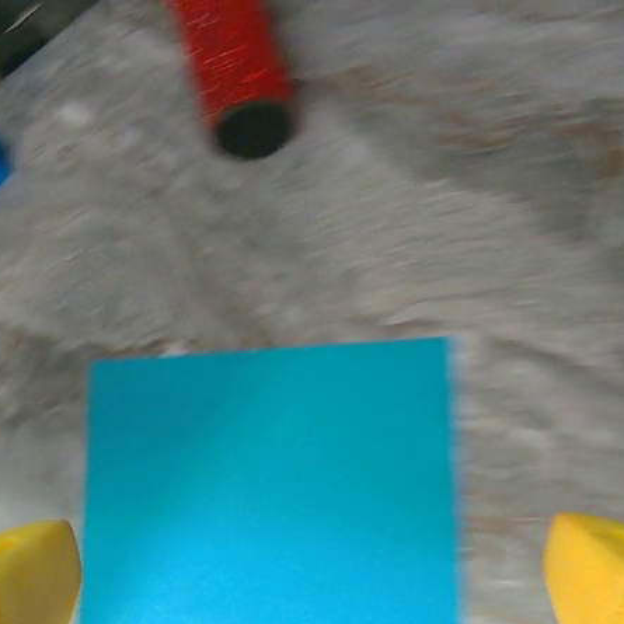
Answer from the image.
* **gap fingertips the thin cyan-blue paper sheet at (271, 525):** 5.6 inches.
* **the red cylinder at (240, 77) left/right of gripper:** Left.
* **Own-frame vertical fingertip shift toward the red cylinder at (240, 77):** Up.
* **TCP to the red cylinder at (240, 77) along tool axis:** 6.9 inches.
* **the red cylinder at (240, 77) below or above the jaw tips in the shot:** Above.
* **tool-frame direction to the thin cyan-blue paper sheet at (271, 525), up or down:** Down.
